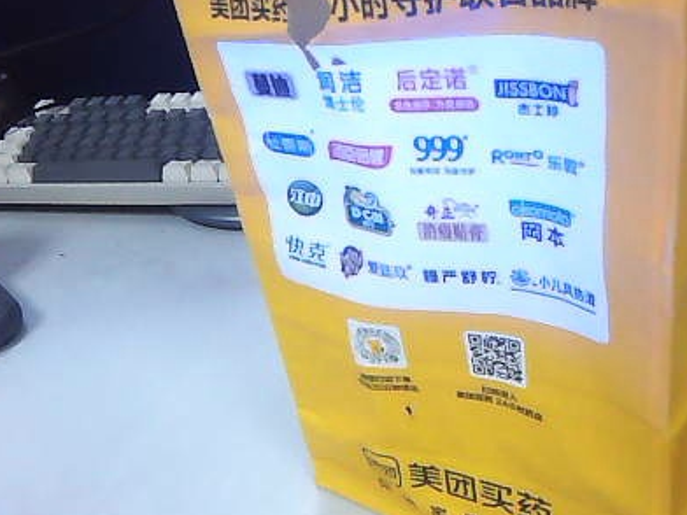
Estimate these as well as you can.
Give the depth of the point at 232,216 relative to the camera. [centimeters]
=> About 57.6 centimeters from the camera.
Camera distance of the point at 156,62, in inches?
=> Maybe 29.8 inches.
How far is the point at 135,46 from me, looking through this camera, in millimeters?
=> 748 millimeters or so.
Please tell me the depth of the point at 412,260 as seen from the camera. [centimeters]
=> About 24.0 centimeters from the camera.
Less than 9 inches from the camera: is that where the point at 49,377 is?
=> no
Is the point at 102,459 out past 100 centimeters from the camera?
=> no
